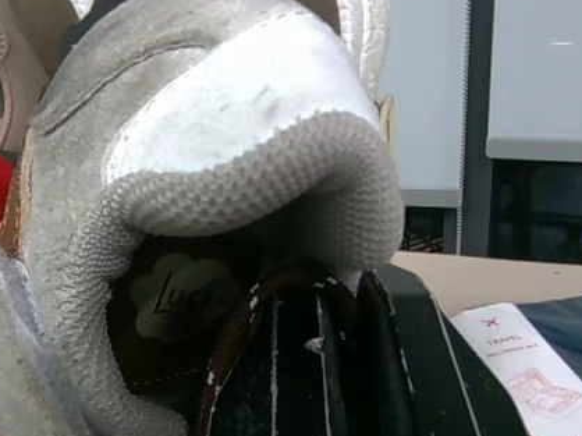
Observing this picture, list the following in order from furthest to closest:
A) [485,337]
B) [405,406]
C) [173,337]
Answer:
[485,337] → [173,337] → [405,406]

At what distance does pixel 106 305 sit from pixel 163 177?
0.062 ft

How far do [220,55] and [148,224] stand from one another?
0.076 feet

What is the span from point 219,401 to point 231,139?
3.1 centimetres

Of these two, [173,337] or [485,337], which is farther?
[485,337]

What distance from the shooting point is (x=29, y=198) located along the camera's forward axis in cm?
7.5

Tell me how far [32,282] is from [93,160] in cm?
1.7

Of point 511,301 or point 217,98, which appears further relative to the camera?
point 511,301

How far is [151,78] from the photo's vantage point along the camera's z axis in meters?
0.071

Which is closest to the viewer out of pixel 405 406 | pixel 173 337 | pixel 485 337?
pixel 405 406

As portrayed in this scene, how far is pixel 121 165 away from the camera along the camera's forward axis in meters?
0.066

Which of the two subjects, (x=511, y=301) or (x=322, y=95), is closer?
(x=322, y=95)

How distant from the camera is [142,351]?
88 mm

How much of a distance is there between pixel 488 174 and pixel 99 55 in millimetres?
869

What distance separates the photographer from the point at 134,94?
7.1 cm

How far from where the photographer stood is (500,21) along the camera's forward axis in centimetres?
83.3

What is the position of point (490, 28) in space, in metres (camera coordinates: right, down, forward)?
(0.297, -0.282, 0.819)

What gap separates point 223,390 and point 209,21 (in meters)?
0.048

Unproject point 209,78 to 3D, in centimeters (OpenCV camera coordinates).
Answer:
(-1.0, -1.7, 6.7)

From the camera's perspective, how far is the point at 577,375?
13.38 inches

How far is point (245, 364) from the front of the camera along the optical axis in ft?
0.222

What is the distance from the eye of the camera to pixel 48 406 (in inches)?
2.72

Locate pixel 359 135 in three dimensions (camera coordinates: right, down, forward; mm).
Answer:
(8, -10, 66)
